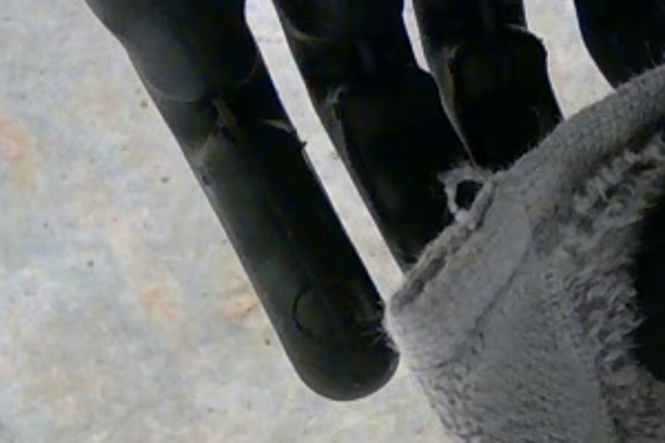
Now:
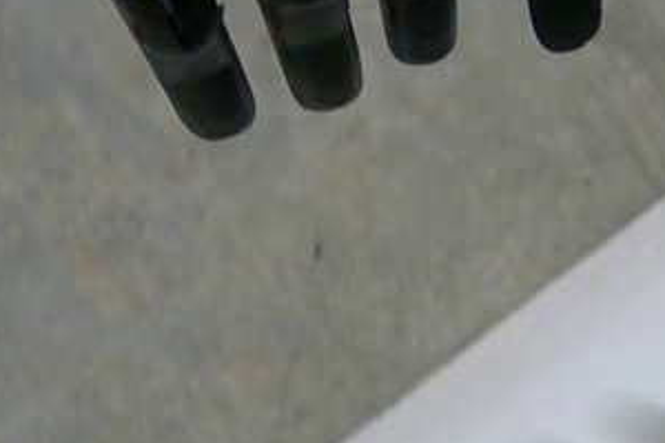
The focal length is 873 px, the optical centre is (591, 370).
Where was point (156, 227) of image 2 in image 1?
out of view
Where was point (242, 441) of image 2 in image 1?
out of view
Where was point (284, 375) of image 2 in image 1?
out of view
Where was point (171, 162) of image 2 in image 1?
out of view
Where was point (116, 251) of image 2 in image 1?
out of view
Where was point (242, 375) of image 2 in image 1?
out of view
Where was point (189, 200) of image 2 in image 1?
out of view
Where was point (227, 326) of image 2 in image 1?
out of view
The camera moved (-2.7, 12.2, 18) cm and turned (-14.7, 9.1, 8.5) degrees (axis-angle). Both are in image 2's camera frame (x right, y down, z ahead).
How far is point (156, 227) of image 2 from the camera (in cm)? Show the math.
Same point in image 1: out of view, so can't triangulate
Estimated depth ≈ 47.6 cm
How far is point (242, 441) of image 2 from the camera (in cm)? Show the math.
Same point in image 1: out of view, so can't triangulate
Estimated depth ≈ 50.4 cm
